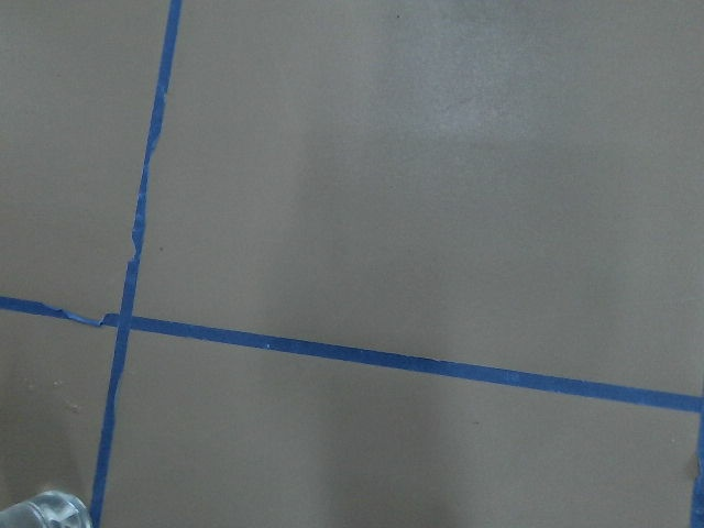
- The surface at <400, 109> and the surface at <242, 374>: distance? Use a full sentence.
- Going straight from the surface at <400, 109> to the surface at <242, 374> covers 22.0 cm.
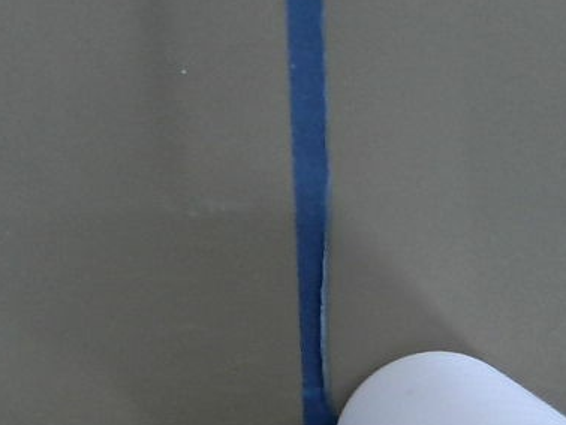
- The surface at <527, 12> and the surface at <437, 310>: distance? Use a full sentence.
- Going straight from the surface at <527, 12> to the surface at <437, 310> covers 8.5 cm.
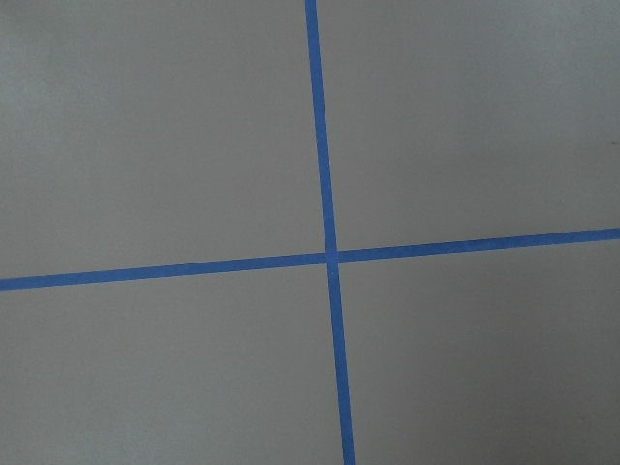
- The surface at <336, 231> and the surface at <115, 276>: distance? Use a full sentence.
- Going straight from the surface at <336, 231> to the surface at <115, 276> covers 19.9 cm.
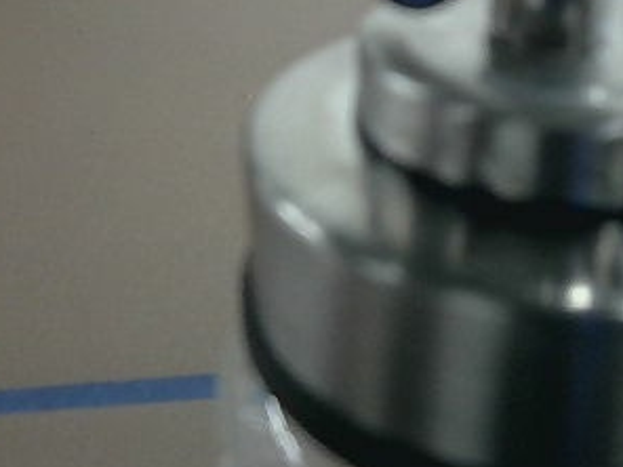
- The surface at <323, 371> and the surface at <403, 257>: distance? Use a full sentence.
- Going straight from the surface at <323, 371> to the surface at <403, 257> covers 3.7 cm.
